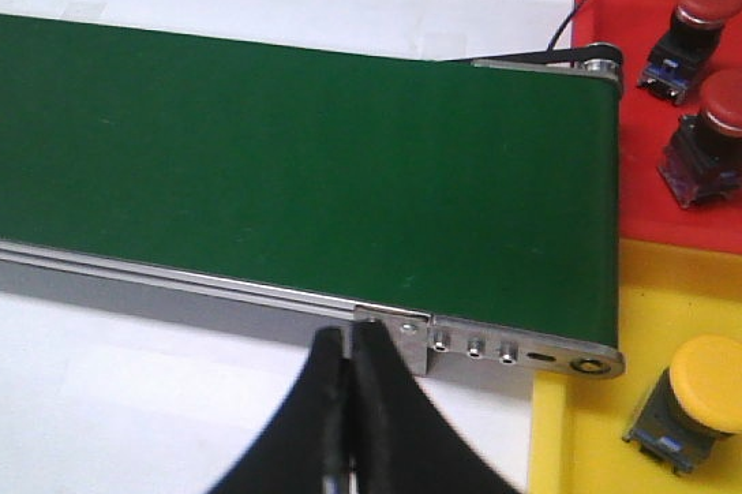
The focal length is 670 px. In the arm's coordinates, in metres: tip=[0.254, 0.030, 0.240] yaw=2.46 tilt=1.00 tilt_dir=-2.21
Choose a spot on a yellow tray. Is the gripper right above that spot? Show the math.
Yellow tray: at (592, 479)
Where the gripper would land: below the image
Error right in the image ~ 0.093 m
Error up in the image ~ 0.037 m
Image right, in the arm's axes = (cos(yaw), sin(yaw)) = (cos(2.46), sin(2.46)) = (-0.777, 0.630)
Image up, in the arm's axes = (-sin(yaw), cos(yaw)) = (-0.630, -0.777)
Move = error right * image right + error up * image up = 0.093 * (-0.777, 0.630) + 0.037 * (-0.630, -0.777) = (-0.096, 0.030) m
Target = tip + move = (0.254, 0.030) + (-0.096, 0.030) = (0.158, 0.060) m
Distance to move = sqrt((-0.096)**2 + 0.030**2) = 0.101 m
Lined up (within 0.02 m)? 0.101 >= 0.02, so no
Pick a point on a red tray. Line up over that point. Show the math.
Red tray: at (629, 8)
Where the gripper would land: below the image
Error right in the image ~ 0.184 m
Error up in the image ~ 0.348 m
Image right, in the arm's axes = (cos(yaw), sin(yaw)) = (cos(2.46), sin(2.46)) = (-0.777, 0.630)
Image up, in the arm's axes = (-sin(yaw), cos(yaw)) = (-0.630, -0.777)
Move = error right * image right + error up * image up = 0.184 * (-0.777, 0.630) + 0.348 * (-0.630, -0.777) = (-0.362, -0.154) m
Target = tip + move = (0.254, 0.030) + (-0.362, -0.154) = (-0.108, -0.124) m
Distance to move = sqrt((-0.362)**2 + (-0.154)**2) = 0.393 m
Already lined up (within 0.02 m)? 0.393 >= 0.02, so no
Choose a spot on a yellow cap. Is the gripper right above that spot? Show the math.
Yellow cap: at (723, 384)
Where the gripper would land: below the image
Error right in the image ~ 0.128 m
Error up in the image ~ 0.051 m
Image right, in the arm's axes = (cos(yaw), sin(yaw)) = (cos(2.46), sin(2.46)) = (-0.777, 0.630)
Image up, in the arm's axes = (-sin(yaw), cos(yaw)) = (-0.630, -0.777)
Move = error right * image right + error up * image up = 0.128 * (-0.777, 0.630) + 0.051 * (-0.630, -0.777) = (-0.132, 0.041) m
Target = tip + move = (0.254, 0.030) + (-0.132, 0.041) = (0.122, 0.071) m
Distance to move = sqrt((-0.132)**2 + 0.041**2) = 0.138 m
Lined up (within 0.02 m)? 0.138 >= 0.02, so no
